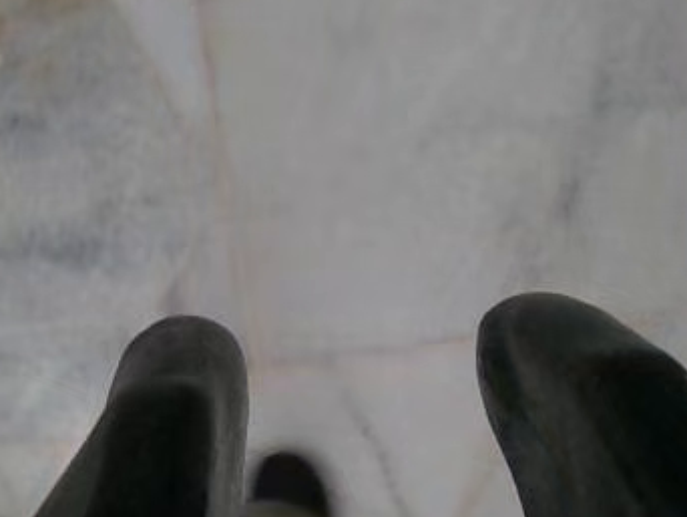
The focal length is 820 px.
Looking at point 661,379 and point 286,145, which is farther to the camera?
point 286,145

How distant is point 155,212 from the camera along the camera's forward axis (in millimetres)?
653

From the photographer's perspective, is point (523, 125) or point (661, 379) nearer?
point (661, 379)

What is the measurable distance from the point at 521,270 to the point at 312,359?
176mm

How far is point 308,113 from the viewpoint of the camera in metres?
0.66

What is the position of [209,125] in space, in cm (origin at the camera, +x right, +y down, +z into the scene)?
(-10.8, -10.5, 66.0)

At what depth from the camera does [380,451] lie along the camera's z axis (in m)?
0.63

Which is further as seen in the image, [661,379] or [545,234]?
[545,234]

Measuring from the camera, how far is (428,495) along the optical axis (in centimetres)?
62.3

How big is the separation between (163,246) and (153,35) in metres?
0.17

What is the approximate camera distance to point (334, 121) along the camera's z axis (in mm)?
659

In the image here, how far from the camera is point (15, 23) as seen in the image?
67.6 cm

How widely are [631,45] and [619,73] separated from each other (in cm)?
2.4

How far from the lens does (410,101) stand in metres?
0.66

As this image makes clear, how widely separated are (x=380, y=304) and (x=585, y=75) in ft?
0.78

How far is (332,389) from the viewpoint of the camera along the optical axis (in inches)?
24.98

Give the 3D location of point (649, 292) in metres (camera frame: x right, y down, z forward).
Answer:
(0.233, 0.028, 0.640)

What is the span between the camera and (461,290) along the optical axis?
0.64 m

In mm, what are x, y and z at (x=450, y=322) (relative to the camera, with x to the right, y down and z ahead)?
(83, 51, 639)

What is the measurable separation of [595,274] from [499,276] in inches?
2.87

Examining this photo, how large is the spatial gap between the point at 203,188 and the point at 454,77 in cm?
21.6
